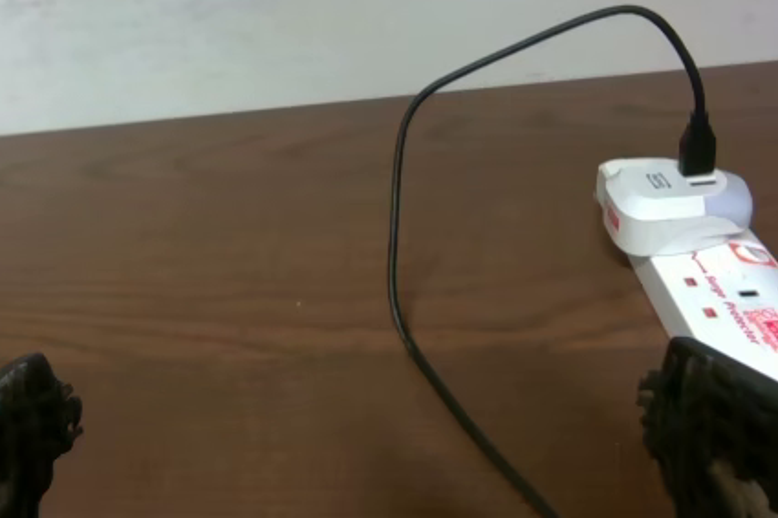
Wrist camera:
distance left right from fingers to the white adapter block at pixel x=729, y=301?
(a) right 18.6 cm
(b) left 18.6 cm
a
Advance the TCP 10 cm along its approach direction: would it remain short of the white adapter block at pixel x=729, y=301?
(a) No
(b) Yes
b
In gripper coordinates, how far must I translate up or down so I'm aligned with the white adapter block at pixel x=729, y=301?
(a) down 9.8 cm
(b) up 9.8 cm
a
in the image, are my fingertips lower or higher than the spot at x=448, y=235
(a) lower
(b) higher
a
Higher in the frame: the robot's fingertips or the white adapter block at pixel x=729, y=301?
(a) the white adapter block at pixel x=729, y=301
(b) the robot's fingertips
a
